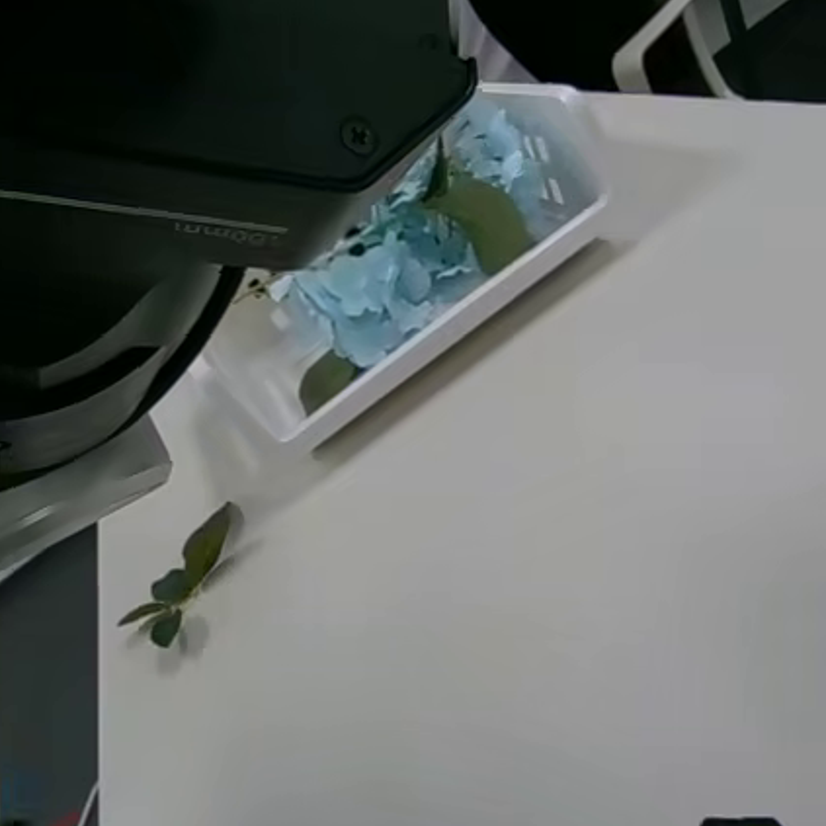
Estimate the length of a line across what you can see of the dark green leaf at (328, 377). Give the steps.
Actual size: about 5.5 cm
Edges: (303, 403), (346, 360)
Apparent size = sqrt((346 - 303)^2 + (403 - 360)^2) = 61 px
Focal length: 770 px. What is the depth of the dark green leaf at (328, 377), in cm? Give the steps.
Depth = focal length * actual size / apparent size = 770 * 5.5 / 61 = 69.4 cm
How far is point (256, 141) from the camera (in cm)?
8.2
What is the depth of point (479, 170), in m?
0.650
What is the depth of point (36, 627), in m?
2.397
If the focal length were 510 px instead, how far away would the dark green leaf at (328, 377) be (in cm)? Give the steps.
Depth = focal length * actual size / apparent size = 510 * 5.5 / 61 = 46.0 cm
